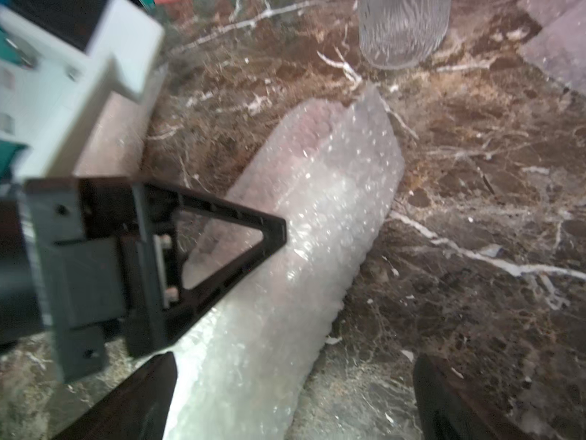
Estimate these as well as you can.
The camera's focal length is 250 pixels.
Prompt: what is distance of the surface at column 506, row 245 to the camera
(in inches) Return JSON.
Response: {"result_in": 6.8}

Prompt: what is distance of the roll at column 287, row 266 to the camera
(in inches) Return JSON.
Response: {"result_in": 5.4}

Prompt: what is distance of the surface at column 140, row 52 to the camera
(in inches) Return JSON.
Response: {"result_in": 4.2}

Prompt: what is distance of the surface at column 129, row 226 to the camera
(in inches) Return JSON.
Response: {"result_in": 3.9}

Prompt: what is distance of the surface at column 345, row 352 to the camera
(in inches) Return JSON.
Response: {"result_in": 7.2}

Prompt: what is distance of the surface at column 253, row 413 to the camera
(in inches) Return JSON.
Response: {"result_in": 5.5}

